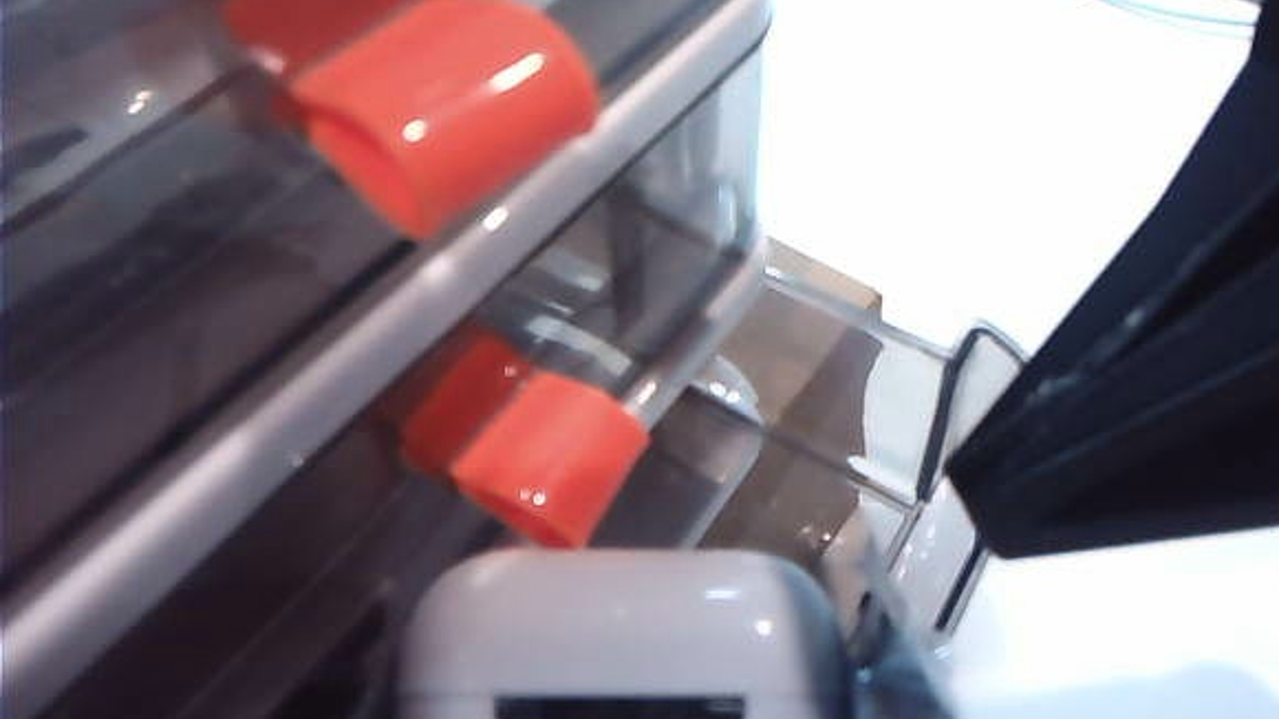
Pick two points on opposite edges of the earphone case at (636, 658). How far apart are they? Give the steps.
True size ~ 3.8 cm
Edges: (398, 658), (845, 658)
Apparent size = 845 - 398 = 447 px
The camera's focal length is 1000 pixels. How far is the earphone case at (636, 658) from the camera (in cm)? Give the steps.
Depth = focal length * true size / apparent size = 1000 * 3.8 / 447 = 8.5 cm
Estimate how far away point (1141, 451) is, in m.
0.100
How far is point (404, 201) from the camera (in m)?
0.072
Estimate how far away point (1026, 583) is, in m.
0.271
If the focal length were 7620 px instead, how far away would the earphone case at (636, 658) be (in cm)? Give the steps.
Depth = focal length * true size / apparent size = 7620 * 3.8 / 447 = 64.8 cm
